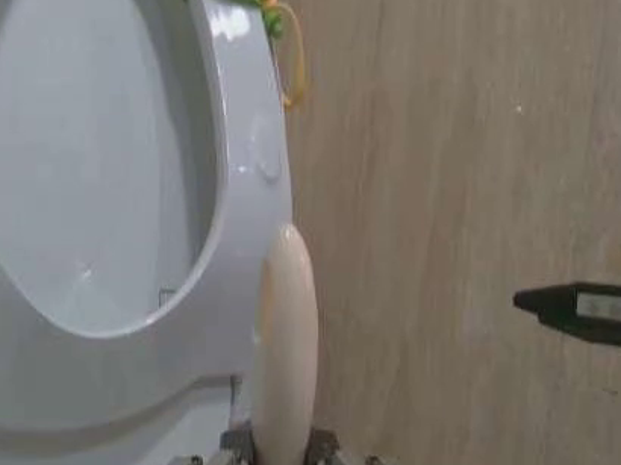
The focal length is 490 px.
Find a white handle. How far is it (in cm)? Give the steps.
Location: (282, 361)
Edges: (255, 362), (317, 365)
Apparent size = sqrt((317 - 255)^2 + (365 - 362)^2) = 62 px
Physical size ≈ 2.2 cm
Depth = focal length * physical size / apparent size = 490 * 2.2 / 62 = 17.4 cm
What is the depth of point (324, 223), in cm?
83.2
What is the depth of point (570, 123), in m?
0.605
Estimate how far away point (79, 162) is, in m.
0.409
